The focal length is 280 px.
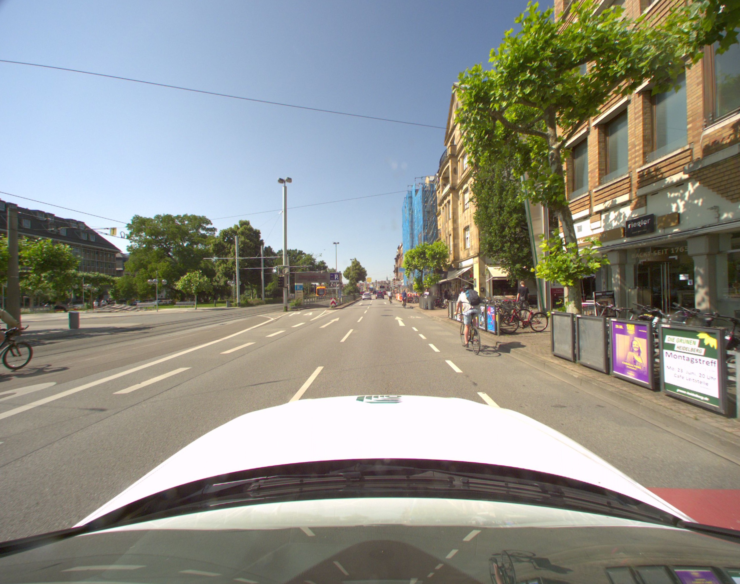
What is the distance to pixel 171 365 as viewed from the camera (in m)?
6.73

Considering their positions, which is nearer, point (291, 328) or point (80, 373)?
point (80, 373)

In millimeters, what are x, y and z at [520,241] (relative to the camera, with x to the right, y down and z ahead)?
(9456, -3166, 18086)

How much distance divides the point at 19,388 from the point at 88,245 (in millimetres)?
96884

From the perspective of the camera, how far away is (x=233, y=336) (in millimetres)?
11615

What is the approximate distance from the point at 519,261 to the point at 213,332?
1890 centimetres

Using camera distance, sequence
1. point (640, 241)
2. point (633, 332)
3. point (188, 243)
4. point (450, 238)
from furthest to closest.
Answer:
point (188, 243) > point (450, 238) > point (640, 241) > point (633, 332)

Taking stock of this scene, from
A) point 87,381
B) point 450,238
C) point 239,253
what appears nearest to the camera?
point 87,381

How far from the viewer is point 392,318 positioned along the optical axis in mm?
15997

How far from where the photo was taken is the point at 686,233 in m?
7.17

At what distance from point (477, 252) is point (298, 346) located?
61.0 feet

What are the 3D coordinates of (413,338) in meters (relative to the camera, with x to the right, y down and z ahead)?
(1.27, 1.58, 9.16)

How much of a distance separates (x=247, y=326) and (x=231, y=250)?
38620 millimetres

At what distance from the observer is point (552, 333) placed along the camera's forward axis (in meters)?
6.05

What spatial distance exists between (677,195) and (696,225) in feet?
3.47

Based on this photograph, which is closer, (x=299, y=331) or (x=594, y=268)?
(x=594, y=268)

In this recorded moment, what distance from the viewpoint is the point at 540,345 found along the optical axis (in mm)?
7171

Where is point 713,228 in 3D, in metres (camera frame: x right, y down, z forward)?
(8.10, -1.47, 6.63)

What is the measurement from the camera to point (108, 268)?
261 ft

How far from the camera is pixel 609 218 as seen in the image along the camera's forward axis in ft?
32.6

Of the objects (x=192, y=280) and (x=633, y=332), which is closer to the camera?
(x=633, y=332)

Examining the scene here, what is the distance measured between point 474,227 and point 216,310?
3208 centimetres

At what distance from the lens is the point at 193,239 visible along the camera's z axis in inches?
2302
